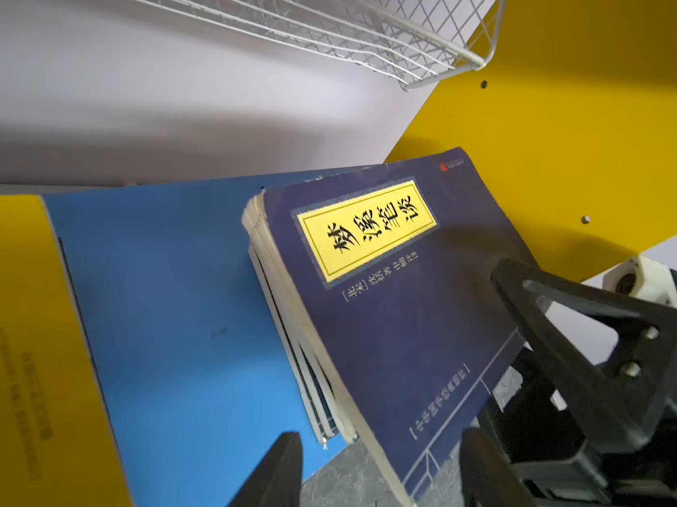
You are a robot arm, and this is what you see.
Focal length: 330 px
Question: Can you tell me whether the blue board at <201, 394> is more than 100mm from the gripper's fingertips in a straight line? (Y/N)
Answer: Y

Question: The book at <380, 244> is the destination. Which way should the blue board at <201, 394> be pushed: left or right?
Answer: right

Question: Which vertical direction in the frame moves the gripper toward the book at <380, 244>?
Answer: up

